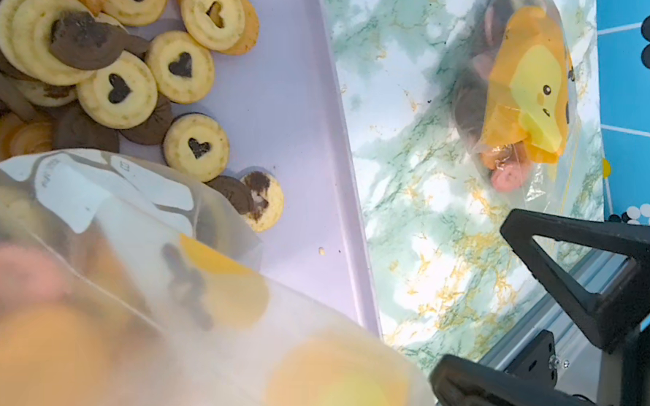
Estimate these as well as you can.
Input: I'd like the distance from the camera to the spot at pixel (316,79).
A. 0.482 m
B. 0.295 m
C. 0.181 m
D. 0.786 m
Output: B
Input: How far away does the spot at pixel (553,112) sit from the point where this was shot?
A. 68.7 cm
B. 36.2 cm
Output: B
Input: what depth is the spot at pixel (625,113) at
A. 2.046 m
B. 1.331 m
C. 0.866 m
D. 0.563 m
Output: D
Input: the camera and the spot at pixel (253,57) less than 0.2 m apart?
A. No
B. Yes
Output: A
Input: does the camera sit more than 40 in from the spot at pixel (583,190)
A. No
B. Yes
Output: A
